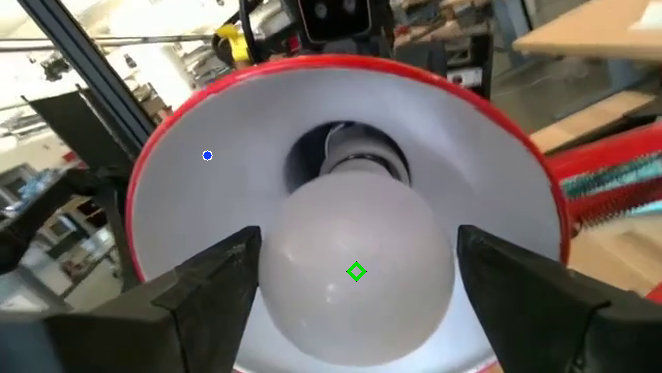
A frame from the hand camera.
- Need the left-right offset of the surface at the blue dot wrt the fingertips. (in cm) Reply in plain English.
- To be in line with the surface at the blue dot, the fingertips should slide 5.0 cm left.
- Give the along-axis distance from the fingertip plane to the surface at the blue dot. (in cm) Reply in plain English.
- The fingertips would draw even with the surface at the blue dot after a forward move of 0.6 cm.
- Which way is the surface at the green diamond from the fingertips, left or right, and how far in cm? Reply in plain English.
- The TCP must translate sideways to align with the surface at the green diamond, by 0.4 cm left.
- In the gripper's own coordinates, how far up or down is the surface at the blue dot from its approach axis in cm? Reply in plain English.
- In the gripper's frame, the surface at the blue dot's up/down displacement from the approach line is 2.8 cm up.
